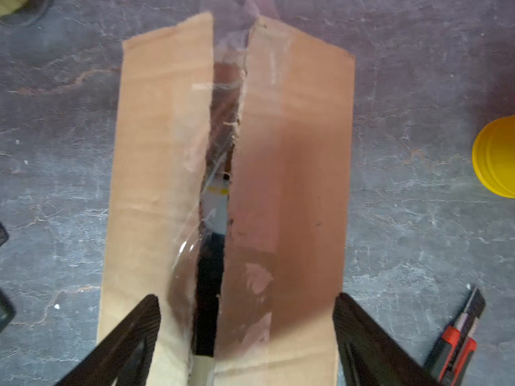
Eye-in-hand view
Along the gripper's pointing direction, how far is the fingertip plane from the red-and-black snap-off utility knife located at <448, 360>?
The red-and-black snap-off utility knife located at <448, 360> is 7.7 centimeters ahead.
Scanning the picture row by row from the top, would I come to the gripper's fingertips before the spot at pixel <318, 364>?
Yes.
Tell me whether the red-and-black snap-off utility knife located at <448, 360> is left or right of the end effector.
Right, I think.
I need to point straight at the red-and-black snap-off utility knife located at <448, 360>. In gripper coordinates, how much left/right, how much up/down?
To line the gripper up with the red-and-black snap-off utility knife located at <448, 360> in its own frame, it should move 23.3 centimeters right and 19.5 centimeters down.
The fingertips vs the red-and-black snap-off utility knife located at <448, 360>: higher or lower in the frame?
In the frame, the fingertips appear higher than the red-and-black snap-off utility knife located at <448, 360>.
